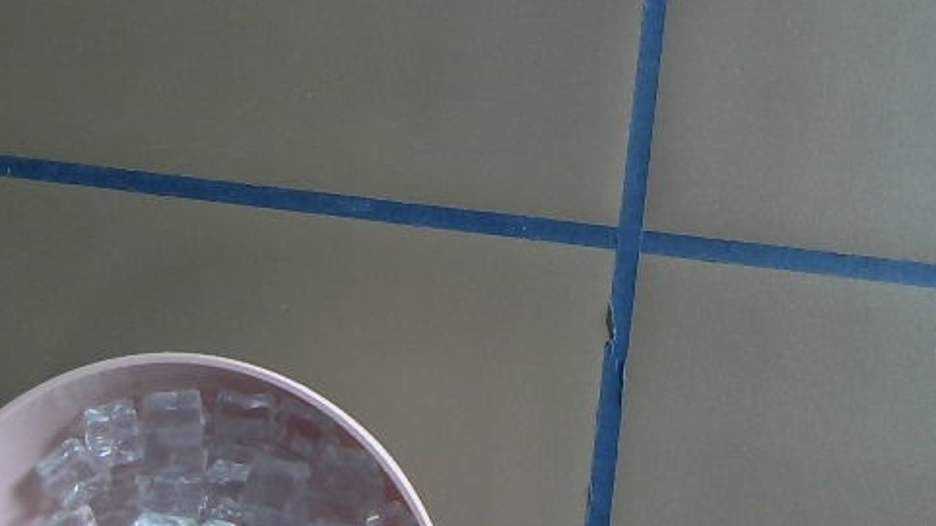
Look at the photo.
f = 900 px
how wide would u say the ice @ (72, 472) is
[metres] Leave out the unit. 0.024
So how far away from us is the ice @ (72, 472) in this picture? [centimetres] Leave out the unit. 34.8
